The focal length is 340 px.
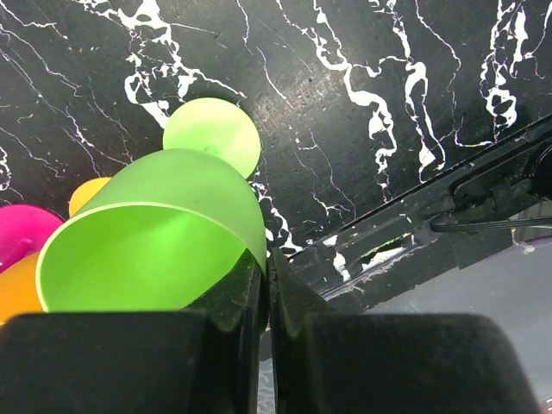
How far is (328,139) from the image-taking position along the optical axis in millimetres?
292

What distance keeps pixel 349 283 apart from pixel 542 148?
0.736 feet

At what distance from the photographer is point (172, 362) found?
0.031 meters

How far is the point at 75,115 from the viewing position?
258 mm

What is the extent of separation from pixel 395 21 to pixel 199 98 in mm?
160

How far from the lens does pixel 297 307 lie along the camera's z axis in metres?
0.078

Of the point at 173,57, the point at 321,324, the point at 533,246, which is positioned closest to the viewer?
the point at 321,324

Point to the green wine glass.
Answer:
(155,234)

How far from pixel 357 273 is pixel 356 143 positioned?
14.9 centimetres

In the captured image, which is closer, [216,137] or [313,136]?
[216,137]

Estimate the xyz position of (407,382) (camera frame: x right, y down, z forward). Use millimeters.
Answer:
(12, 15, 30)

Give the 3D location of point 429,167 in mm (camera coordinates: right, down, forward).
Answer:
(151, -39, 318)

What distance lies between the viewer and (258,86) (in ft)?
0.867

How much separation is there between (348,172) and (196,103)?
0.482 ft

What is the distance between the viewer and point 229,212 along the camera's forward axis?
0.118 metres

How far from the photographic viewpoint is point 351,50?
0.852 ft

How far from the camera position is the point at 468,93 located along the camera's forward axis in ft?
0.943
